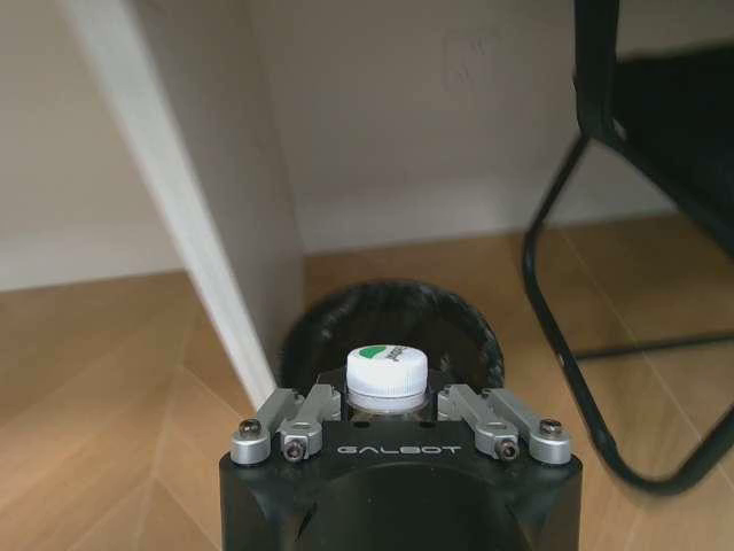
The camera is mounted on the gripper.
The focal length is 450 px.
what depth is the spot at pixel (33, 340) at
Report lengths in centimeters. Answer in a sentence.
Seen from the camera, the spot at pixel (33, 340) lies at a depth of 86.4 centimeters.
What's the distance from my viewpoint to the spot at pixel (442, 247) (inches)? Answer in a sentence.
The camera is separated from the spot at pixel (442, 247) by 37.9 inches.
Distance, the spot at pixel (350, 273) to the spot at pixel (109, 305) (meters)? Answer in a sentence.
The direct distance between the spot at pixel (350, 273) and the spot at pixel (109, 305) works out to 0.500 meters.
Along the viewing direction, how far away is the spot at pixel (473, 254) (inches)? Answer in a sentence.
In this image, the depth of the spot at pixel (473, 254) is roughly 36.7 inches.
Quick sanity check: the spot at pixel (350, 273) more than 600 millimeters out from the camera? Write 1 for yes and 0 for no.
1
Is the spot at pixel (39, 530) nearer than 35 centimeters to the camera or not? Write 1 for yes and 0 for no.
0
